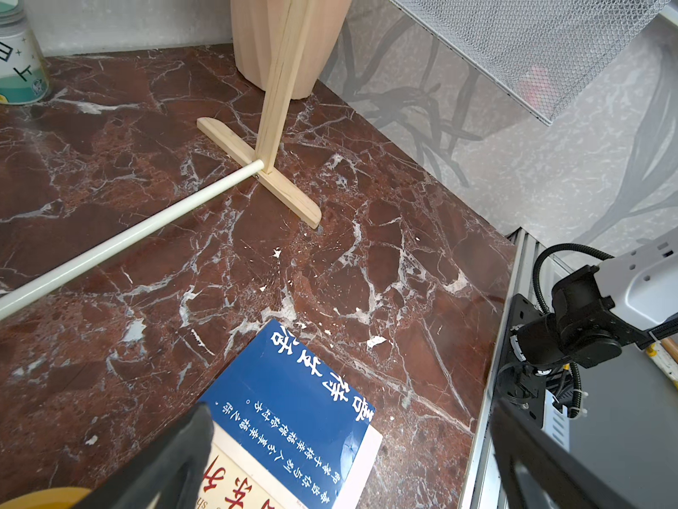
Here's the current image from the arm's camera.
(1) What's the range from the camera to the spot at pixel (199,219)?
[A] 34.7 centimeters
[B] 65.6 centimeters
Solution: A
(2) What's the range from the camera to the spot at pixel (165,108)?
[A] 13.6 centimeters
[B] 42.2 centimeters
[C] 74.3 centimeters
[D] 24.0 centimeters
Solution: B
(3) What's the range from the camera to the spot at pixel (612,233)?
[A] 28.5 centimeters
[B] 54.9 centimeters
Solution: B
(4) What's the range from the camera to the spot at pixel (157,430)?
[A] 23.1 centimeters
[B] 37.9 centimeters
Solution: A
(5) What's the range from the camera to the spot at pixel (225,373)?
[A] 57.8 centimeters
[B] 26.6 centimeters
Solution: B
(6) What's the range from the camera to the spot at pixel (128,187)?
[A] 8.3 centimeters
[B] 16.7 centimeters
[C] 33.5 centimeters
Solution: C
